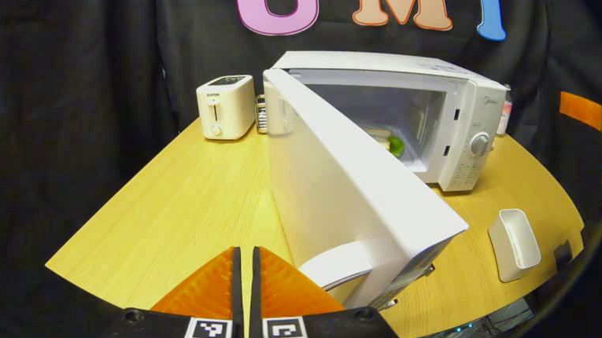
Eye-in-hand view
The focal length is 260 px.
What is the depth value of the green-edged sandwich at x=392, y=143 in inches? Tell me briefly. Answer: 17.3 in.
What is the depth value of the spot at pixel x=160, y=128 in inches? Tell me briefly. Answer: 31.0 in.
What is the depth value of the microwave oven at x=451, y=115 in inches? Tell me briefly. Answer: 14.1 in.
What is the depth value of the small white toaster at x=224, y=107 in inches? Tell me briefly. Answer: 22.3 in.
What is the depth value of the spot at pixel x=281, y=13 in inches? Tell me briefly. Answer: 24.5 in.
